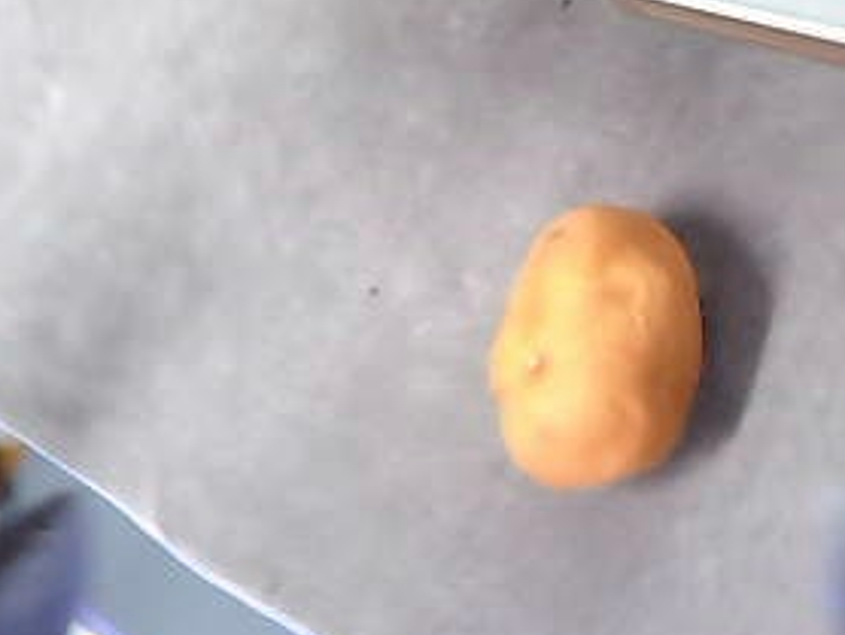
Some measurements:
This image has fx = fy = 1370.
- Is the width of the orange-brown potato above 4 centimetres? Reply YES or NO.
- YES.
